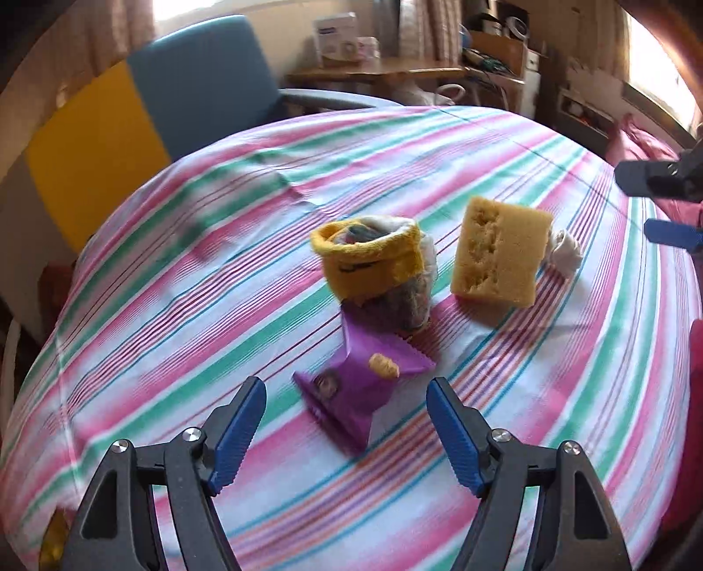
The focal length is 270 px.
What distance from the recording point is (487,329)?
0.510ft

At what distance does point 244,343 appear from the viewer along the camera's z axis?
0.561 ft

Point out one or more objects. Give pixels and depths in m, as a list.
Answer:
- purple snack packet (347, 409): 0.118 m
- yellow sponge (501, 251): 0.144 m
- striped bedspread (176, 281): 0.207 m
- white knotted cloth (567, 248): 0.148 m

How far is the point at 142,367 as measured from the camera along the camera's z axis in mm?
167

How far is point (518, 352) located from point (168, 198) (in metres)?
0.327

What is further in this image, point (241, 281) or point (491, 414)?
point (241, 281)

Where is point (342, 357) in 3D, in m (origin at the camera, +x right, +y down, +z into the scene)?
(-0.001, 0.024, 0.123)

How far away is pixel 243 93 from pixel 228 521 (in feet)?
2.830

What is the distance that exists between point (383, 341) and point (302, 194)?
18.1 centimetres

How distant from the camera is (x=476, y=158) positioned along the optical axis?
267mm

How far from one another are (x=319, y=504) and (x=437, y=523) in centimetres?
6.3

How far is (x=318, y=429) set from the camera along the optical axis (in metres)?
0.137

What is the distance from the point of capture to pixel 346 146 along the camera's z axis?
0.947 ft

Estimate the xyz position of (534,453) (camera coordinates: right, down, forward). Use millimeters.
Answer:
(60, 46, 60)

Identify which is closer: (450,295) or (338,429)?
(338,429)

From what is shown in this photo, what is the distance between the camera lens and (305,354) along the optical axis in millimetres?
163

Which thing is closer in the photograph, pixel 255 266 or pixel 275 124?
pixel 255 266

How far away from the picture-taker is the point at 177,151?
1.725 feet
